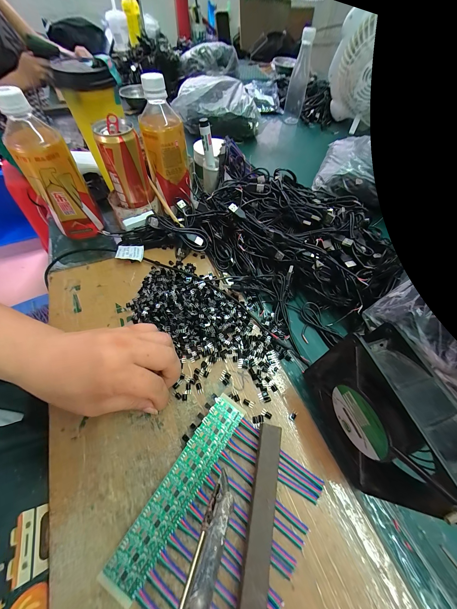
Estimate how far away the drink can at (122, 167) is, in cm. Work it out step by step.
Edge pixels: (107, 115), (142, 207)
Real size ~ 15.3 cm
Size in the image = sqrt((142 - 107)**2 + (207 - 115)**2) = 98 px
Focal length ~ 220 px
Distance from the camera = focal length * real size / size in the image = 220 * 15.3 / 98 = 34.3 cm
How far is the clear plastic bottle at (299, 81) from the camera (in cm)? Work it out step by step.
Edge pixels: (311, 26), (289, 124)
Real size ~ 30.7 cm
Size in the image = sqrt((311 - 289)**2 + (124 - 26)**2) = 100 px
Distance from the camera = focal length * real size / size in the image = 220 * 30.7 / 100 = 67.5 cm
